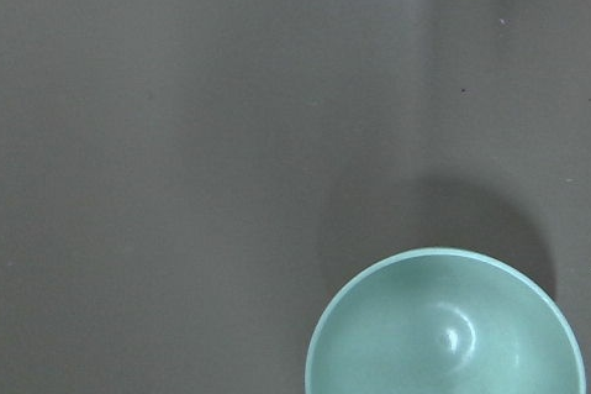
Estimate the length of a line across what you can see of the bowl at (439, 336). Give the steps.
Physical span ≈ 12.5 cm
Edges: (312, 335), (573, 335)
Apparent span = 573 - 312 = 261 px
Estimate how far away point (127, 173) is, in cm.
34.0
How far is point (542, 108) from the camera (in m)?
0.32
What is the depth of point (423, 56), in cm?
32.2
